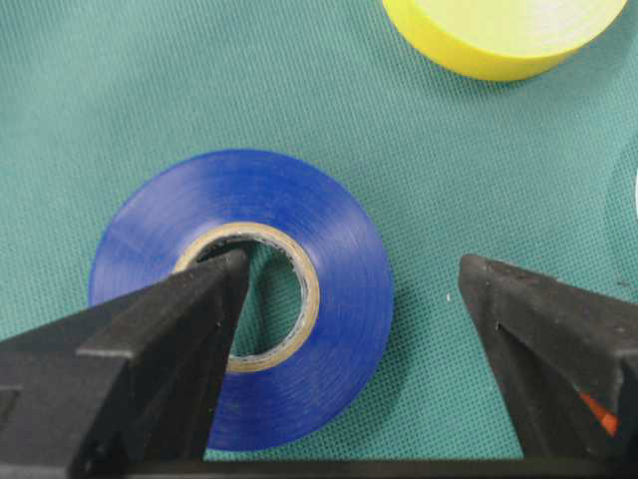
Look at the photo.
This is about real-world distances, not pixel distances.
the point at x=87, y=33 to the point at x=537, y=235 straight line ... 140 millimetres
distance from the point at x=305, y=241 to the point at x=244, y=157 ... 26 millimetres
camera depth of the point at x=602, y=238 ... 191 millimetres
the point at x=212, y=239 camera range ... 158 millimetres
